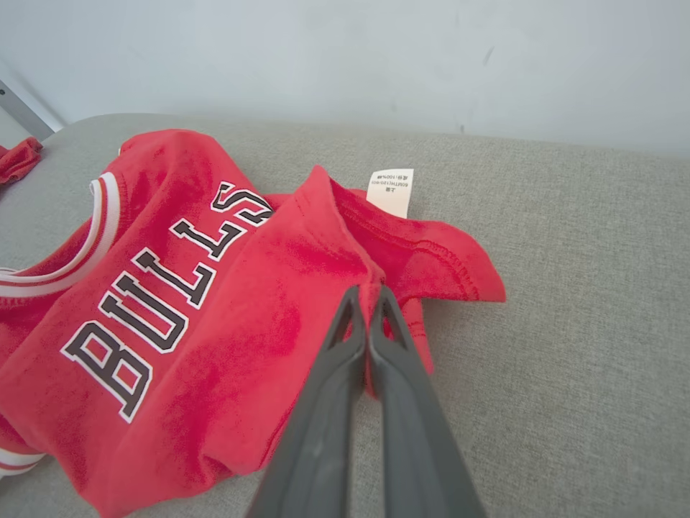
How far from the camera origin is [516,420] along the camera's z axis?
0.470 ft

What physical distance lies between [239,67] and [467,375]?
1.688 ft

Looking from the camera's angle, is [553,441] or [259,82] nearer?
[553,441]

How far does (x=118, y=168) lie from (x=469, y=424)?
0.290m

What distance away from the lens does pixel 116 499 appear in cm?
15.6

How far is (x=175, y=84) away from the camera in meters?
0.580

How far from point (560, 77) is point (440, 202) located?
216 mm

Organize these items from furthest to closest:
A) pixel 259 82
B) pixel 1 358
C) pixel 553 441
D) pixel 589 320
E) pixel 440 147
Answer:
pixel 259 82 > pixel 440 147 > pixel 1 358 > pixel 589 320 > pixel 553 441

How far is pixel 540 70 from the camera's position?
1.097 ft

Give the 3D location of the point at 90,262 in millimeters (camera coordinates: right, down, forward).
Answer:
(-163, 3, 237)

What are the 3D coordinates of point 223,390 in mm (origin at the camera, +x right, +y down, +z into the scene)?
(-54, 59, 157)

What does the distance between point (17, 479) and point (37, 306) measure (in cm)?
10.7

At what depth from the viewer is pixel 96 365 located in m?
0.203

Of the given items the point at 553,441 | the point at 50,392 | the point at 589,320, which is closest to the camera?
the point at 553,441

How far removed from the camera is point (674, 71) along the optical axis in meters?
0.274

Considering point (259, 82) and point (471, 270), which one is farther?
point (259, 82)

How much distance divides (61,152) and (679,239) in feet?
2.028

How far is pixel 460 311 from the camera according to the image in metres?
0.183

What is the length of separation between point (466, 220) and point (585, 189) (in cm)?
7.9

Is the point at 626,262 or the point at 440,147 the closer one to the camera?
the point at 626,262

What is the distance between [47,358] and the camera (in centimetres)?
20.0

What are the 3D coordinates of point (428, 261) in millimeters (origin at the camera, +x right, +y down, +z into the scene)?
(36, 1, 149)

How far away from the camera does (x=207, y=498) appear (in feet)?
0.539
